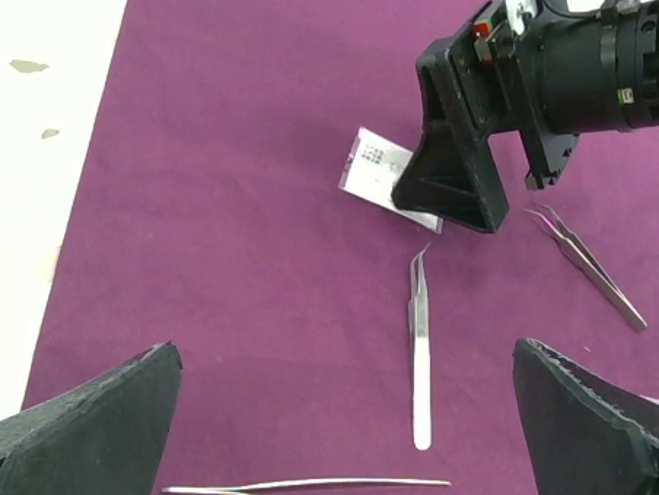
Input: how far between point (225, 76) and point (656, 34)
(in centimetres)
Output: Roughly 24.7 centimetres.
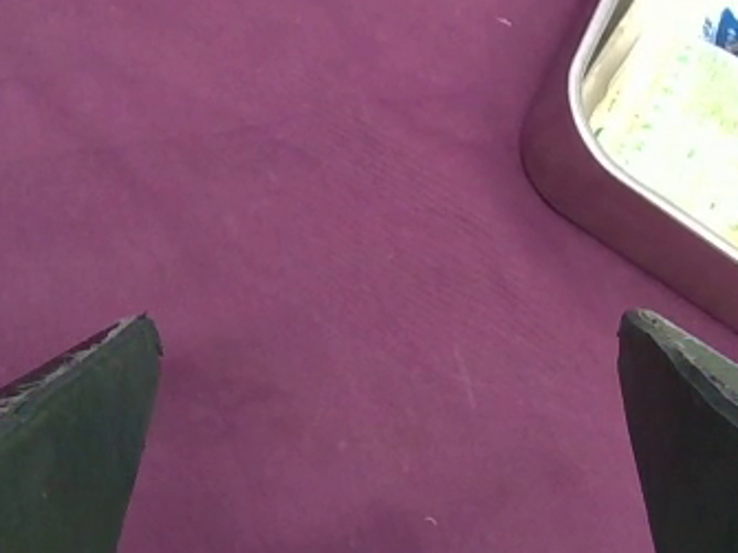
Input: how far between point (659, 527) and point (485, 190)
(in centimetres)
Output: Roughly 17.4 centimetres.
